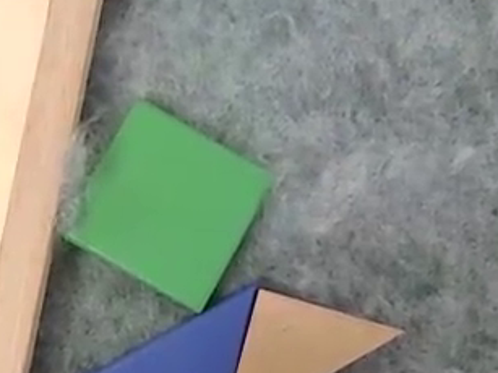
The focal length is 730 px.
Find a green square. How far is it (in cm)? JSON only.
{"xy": [171, 200], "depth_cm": 16.3}
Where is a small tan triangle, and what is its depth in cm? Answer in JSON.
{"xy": [300, 342], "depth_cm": 16.6}
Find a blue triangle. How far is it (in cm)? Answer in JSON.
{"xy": [200, 351], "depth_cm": 16.3}
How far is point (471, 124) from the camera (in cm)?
18.0
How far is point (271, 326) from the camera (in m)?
0.165
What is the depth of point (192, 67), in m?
0.170
